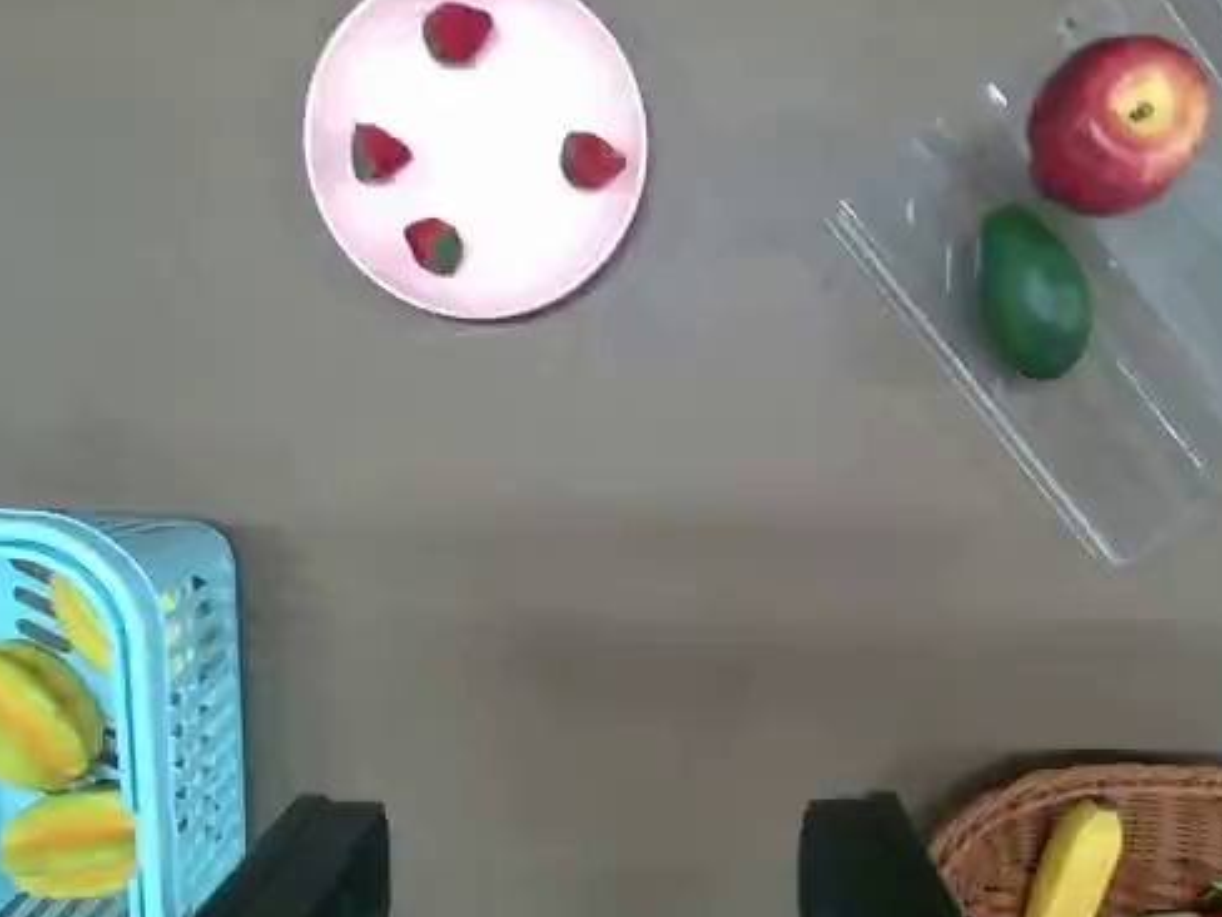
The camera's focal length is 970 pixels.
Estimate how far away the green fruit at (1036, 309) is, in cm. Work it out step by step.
Physical size ~ 9.8 cm
Edge pixels: (1003, 208), (1059, 376)
Apparent size = sqrt((1059 - 1003)**2 + (376 - 208)**2) = 177 px
Distance from the camera = focal length * physical size / apparent size = 970 * 9.8 / 177 = 53.7 cm
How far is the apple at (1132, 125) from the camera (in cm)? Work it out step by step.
Physical size ~ 7.6 cm
Edge pixels: (1030, 125), (1208, 125)
Apparent size = 1208 - 1030 = 178 px
Distance from the camera = focal length * physical size / apparent size = 970 * 7.6 / 178 = 41.4 cm
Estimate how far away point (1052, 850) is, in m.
0.61
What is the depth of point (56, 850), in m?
0.61
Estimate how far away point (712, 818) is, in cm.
66.1
